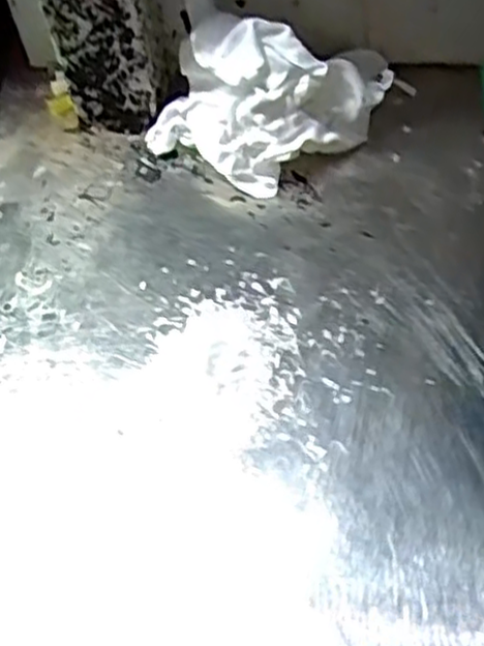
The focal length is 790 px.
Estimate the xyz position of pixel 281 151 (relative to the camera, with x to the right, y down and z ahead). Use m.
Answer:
(0.017, -0.073, 0.339)

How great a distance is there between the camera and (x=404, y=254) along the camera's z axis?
1.053ft

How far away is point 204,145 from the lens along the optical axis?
343 millimetres

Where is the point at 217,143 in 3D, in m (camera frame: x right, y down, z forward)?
(-0.010, -0.076, 0.340)

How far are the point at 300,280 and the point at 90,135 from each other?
0.419ft

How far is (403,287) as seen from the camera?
313mm

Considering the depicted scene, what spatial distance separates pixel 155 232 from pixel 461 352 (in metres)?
0.136

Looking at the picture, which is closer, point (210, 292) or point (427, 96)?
point (210, 292)

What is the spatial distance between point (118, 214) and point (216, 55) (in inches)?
3.08

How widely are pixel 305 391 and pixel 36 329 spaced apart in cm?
11.0

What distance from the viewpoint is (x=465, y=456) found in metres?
0.271

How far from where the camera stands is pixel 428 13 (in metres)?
0.356

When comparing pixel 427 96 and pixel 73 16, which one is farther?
pixel 427 96

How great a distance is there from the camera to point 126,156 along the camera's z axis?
0.365 meters

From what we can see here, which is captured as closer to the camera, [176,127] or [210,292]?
[210,292]

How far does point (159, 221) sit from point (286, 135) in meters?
0.065

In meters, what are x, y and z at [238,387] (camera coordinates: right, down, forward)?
(-0.001, 0.024, 0.292)

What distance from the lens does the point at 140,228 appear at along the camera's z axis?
34.0cm

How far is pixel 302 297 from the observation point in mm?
314

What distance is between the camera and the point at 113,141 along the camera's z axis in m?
0.369

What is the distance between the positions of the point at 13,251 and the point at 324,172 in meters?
0.137
